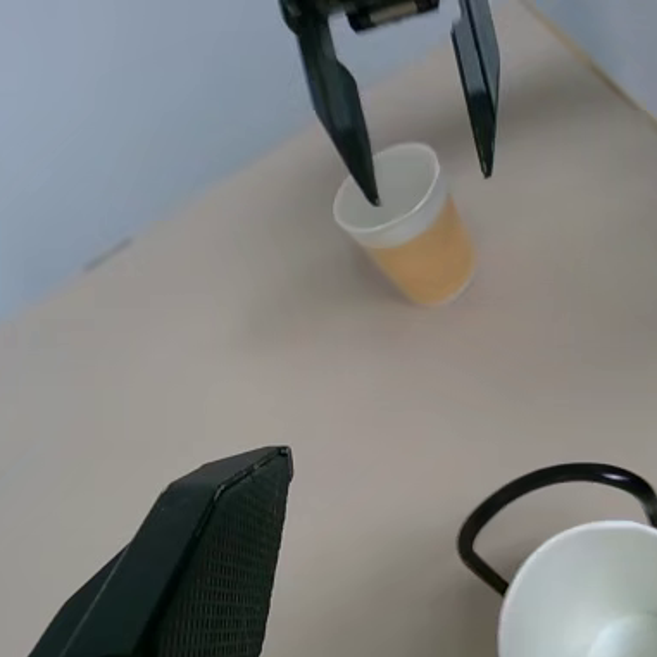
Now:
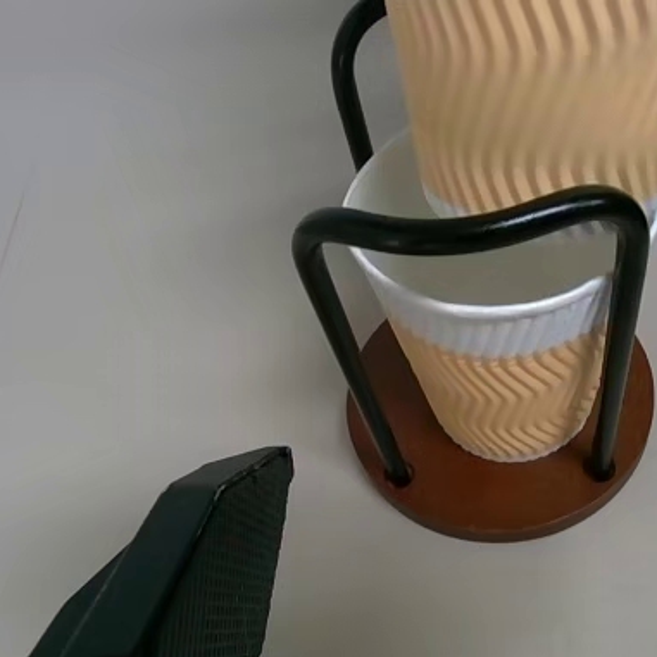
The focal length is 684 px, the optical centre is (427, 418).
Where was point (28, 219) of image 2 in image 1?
hidden
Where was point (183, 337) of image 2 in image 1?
out of view
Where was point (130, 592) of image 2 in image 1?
on the gripper
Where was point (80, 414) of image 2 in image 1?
out of view
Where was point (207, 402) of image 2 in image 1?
out of view
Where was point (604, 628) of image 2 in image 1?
out of view
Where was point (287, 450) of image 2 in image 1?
on the gripper
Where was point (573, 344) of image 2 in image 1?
out of view
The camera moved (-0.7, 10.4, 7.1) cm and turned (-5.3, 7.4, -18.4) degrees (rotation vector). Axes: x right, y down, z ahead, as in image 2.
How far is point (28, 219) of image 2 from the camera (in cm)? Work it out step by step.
Match in image 1: hidden, so can't triangulate
Depth by eye ≈ 33.0 cm
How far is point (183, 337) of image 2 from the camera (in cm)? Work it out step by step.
Match in image 1: out of view, so can't triangulate
Depth by eye ≈ 27.2 cm
